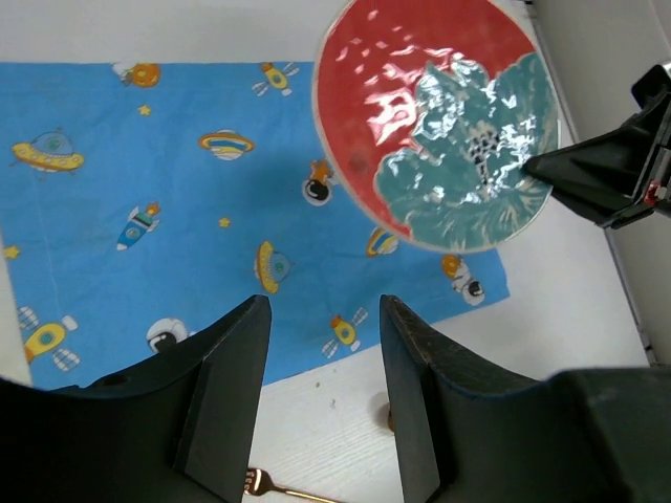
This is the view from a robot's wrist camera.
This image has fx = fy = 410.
> What's the camera's distance to the spot at (293, 172)?
Roughly 47.1 cm.
> What's the camera's distance to the spot at (352, 438)?
Roughly 44.8 cm.
> What's the camera's distance to the spot at (365, 322)?
Roughly 47.7 cm.
> What's the camera's distance to the spot at (321, 96)?
Roughly 27.9 cm.
